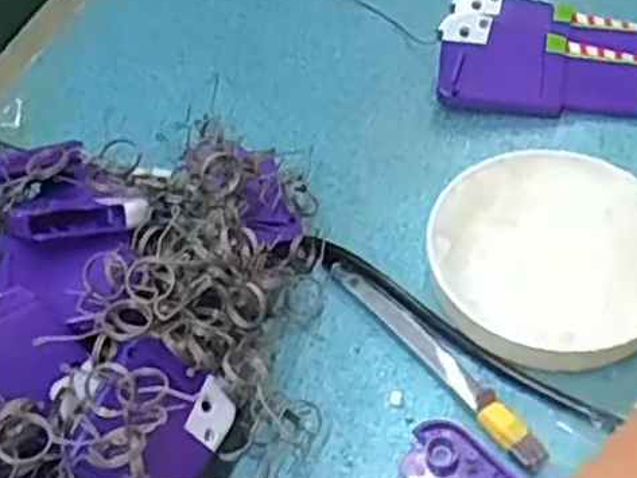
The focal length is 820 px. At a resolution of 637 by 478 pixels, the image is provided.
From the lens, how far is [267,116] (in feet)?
1.485

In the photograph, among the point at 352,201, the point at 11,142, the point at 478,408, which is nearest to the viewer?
the point at 478,408

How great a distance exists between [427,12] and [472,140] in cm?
10.5

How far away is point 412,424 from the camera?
33.7cm

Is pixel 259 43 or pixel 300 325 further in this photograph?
pixel 259 43

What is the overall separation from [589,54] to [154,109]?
23.8cm

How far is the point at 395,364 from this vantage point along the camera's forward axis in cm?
35.4

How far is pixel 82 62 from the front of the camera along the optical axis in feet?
1.613

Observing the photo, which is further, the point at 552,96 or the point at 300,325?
the point at 552,96

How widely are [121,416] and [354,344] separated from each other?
0.119 m

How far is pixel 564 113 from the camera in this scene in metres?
0.428

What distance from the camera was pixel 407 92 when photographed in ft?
1.488

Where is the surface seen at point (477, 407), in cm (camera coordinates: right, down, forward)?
(6.4, 6.8, 33.0)

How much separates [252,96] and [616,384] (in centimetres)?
24.9

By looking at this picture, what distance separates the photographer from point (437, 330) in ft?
1.165

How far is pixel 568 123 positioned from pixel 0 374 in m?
0.300

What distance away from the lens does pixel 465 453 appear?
1.054 feet

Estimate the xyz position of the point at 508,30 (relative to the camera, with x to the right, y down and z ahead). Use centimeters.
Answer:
(10.2, -11.2, 44.2)

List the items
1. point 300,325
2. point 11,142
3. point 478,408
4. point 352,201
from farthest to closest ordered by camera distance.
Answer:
point 11,142
point 352,201
point 300,325
point 478,408

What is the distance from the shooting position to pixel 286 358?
0.361 m

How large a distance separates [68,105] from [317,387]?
23.4 cm

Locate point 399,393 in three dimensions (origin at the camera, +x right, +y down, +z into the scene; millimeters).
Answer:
(34, 66, 346)

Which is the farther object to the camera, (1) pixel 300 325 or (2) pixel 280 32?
(2) pixel 280 32
